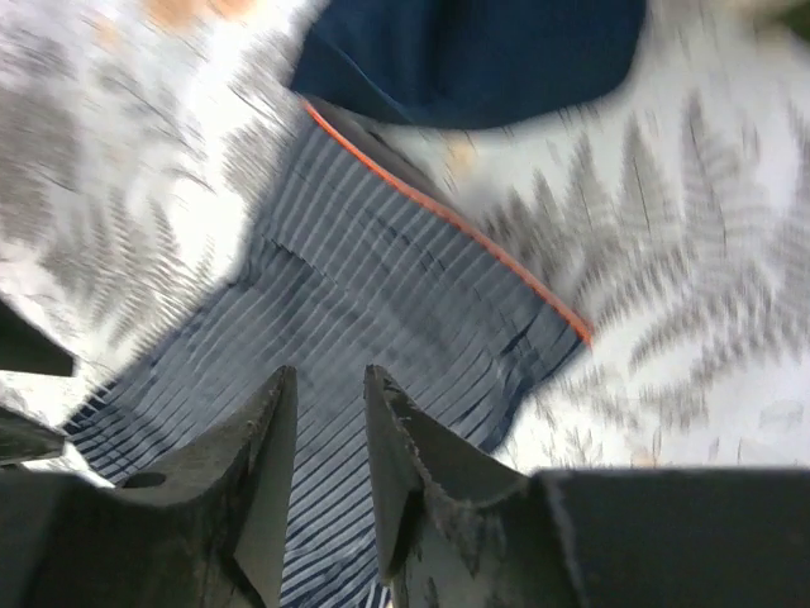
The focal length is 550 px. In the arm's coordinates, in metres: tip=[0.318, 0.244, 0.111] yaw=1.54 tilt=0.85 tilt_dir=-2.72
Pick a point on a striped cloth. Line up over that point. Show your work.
Striped cloth: pixel (370, 285)
Where the gripper would land: (440, 321)
Offset right in the image ≈ -0.033 m
Offset up in the image ≈ 0.015 m
Image right, in the arm's axes = (cos(yaw), sin(yaw)) = (cos(1.54), sin(1.54)) = (0.031, 1.000)
Image up, in the arm's axes = (-sin(yaw), cos(yaw)) = (-1.000, 0.031)
Move = offset right × image right + offset up × image up = -0.033 × (0.031, 1.000) + 0.015 × (-1.000, 0.031) = (-0.016, -0.033) m
Target = tip + move = (0.318, 0.244) + (-0.016, -0.033) = (0.302, 0.211) m
Distance to move = √((-0.016)² + (-0.033)²) = 0.037 m
Lined up before the move (within 0.02 m)? 0.037 ≥ 0.02, so no
